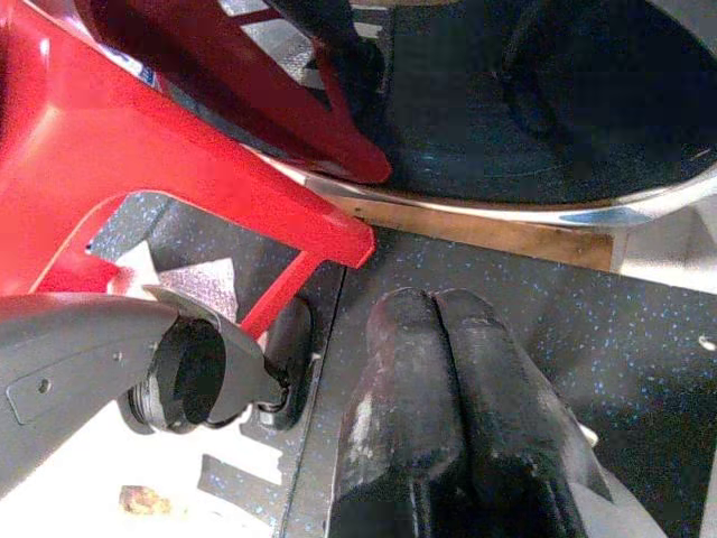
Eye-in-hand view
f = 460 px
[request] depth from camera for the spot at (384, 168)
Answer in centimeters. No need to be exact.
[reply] about 65 centimeters
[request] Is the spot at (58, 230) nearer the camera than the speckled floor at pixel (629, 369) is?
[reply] yes
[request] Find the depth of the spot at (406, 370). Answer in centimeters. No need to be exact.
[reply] about 6 centimeters
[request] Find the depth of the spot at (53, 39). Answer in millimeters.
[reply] about 235 millimeters
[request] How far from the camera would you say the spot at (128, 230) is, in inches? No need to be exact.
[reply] about 31 inches
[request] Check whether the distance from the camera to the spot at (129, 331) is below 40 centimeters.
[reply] yes
